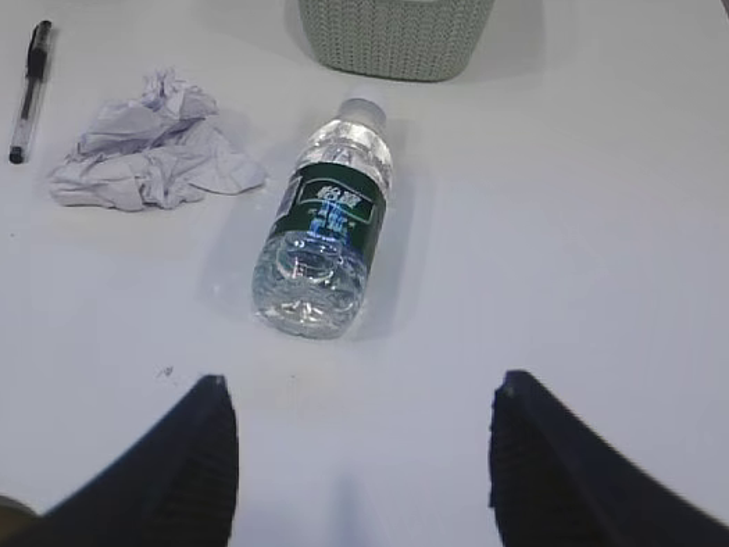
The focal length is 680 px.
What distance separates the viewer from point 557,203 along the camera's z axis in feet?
1.485

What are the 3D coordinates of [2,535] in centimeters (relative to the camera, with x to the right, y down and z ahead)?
(-16.5, 11.9, 31.8)

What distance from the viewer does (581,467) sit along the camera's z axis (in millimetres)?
86

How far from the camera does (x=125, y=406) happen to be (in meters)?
0.353

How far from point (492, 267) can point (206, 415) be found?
13.20 inches

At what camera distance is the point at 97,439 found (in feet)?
1.120

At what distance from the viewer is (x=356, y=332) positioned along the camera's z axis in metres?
0.386

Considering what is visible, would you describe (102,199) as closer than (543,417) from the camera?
No

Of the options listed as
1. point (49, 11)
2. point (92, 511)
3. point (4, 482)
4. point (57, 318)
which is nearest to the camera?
point (92, 511)

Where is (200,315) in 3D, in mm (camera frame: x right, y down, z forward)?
(-93, 24, 387)

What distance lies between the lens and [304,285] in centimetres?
34.2

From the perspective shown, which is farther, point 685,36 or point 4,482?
point 685,36

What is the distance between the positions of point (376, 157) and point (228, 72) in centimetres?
18.0

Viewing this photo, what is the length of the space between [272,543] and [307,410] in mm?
66

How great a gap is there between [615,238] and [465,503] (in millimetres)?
203

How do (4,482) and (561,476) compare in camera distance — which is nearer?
(561,476)

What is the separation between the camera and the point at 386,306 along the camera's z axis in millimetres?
397

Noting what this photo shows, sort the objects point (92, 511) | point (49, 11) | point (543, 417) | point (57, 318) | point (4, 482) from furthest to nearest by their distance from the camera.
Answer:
point (49, 11) → point (57, 318) → point (4, 482) → point (543, 417) → point (92, 511)

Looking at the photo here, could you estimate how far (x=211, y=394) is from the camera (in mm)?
106

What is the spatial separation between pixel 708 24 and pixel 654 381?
37.3 centimetres

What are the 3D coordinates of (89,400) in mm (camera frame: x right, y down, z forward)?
(-140, 65, 353)

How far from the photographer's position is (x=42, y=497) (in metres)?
0.324

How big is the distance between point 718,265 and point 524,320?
0.444ft
